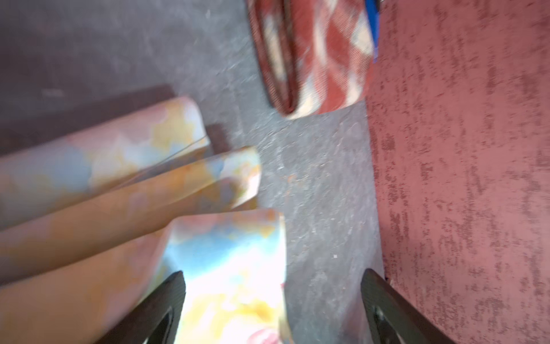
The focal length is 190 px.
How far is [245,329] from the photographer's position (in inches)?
5.19

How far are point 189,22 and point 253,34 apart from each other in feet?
0.21

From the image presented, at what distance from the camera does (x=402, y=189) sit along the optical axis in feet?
1.71

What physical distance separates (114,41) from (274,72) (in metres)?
0.12

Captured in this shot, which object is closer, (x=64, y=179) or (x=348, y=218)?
(x=64, y=179)

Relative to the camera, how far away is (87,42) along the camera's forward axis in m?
0.10

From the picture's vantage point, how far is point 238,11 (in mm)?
174

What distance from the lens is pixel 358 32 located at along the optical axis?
0.931 ft

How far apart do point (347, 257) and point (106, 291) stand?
34.7 cm

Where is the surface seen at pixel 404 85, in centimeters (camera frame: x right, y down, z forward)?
(32.1, -19.4, 47.1)

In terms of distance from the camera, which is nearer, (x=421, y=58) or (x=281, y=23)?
(x=281, y=23)

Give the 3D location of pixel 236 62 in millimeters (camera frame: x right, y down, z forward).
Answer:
(-32, -89, 170)

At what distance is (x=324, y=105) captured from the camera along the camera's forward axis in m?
0.22

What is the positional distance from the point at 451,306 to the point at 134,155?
76.3 cm

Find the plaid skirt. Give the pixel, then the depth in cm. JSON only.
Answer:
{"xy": [315, 56], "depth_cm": 18.6}

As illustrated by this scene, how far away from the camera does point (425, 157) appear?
0.48 m

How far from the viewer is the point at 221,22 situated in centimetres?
15.9

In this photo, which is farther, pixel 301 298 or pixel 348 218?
pixel 348 218
